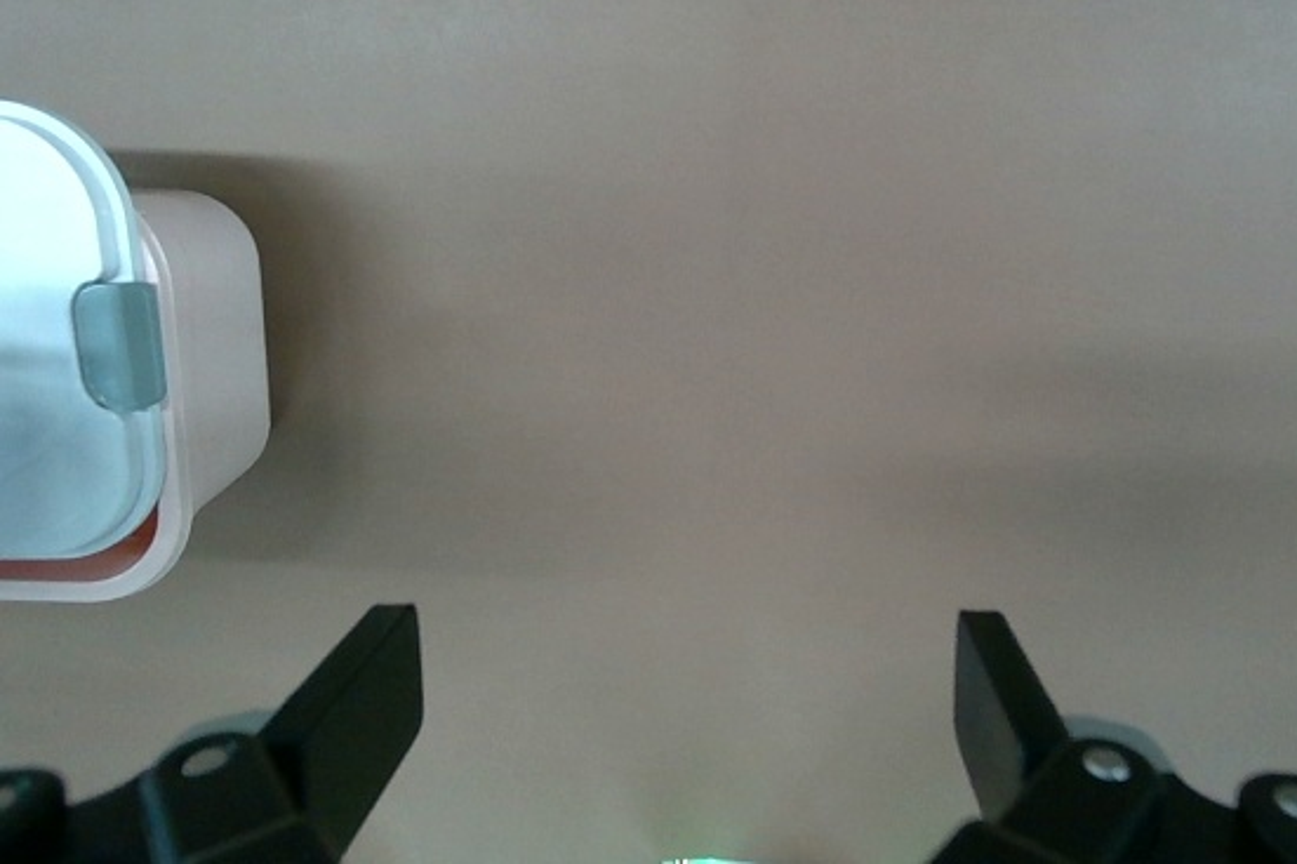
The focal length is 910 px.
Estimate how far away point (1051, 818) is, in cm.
9.6
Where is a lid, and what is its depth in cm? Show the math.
Pixel: (81, 328)
Edge pixels: (82, 135), (82, 554)
Size in the image = 554 − 135 = 419 px
Actual size ≈ 21.3 cm
Depth = focal length × actual size ÷ size in the image = 910 × 21.3 ÷ 419 = 46.3 cm
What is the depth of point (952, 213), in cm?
58.5
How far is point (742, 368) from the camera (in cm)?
60.8
